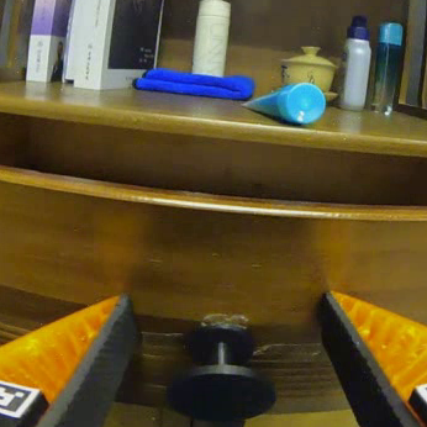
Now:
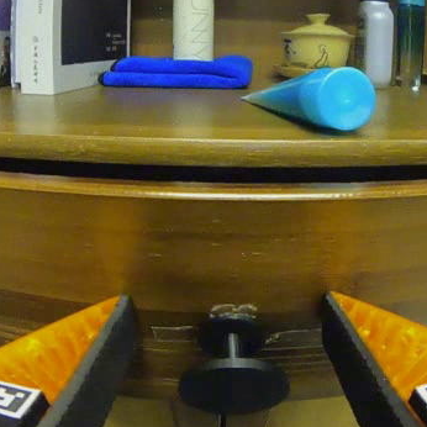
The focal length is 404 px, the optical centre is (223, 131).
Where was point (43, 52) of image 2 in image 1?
[95, 57]
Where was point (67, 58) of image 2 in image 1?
[111, 64]
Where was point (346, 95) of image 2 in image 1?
[305, 100]
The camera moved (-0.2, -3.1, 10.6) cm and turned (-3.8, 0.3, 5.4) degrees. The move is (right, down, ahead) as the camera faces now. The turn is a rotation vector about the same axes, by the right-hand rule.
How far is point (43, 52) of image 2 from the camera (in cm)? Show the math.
Same point in image 1: (95, 57)
Lens distortion: too large to triangulate
Estimated depth ≈ 31.1 cm
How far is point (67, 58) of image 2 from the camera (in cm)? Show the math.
Same point in image 1: (111, 64)
Lens distortion: too large to triangulate
Estimated depth ≈ 33.4 cm
